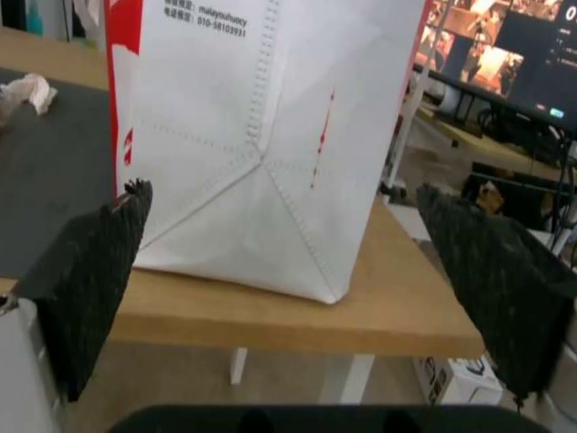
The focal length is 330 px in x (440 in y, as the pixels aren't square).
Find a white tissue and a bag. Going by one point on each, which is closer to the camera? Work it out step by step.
White tissue: at (33, 89), depth: about 45.6 cm
Bag: at (258, 81), depth: about 23.4 cm
Comparison: 23.4 < 45.6
Closer: bag
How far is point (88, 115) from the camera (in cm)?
47.6
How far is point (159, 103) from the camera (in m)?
0.24
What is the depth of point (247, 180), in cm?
24.9
